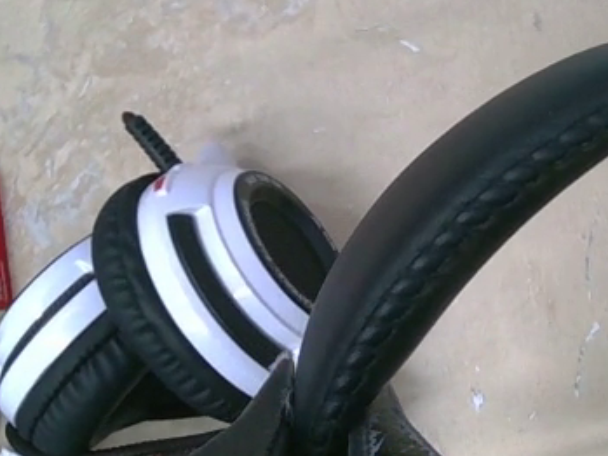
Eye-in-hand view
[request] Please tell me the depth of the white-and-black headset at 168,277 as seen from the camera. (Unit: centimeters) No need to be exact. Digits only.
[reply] 24
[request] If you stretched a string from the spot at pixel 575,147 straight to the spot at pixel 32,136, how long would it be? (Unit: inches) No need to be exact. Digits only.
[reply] 13
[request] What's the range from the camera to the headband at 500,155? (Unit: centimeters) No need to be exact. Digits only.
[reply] 9
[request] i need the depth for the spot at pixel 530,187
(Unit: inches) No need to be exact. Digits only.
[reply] 4
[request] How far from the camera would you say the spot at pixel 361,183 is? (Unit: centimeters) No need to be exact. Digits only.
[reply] 32
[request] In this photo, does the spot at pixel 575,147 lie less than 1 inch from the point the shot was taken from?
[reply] Nope.
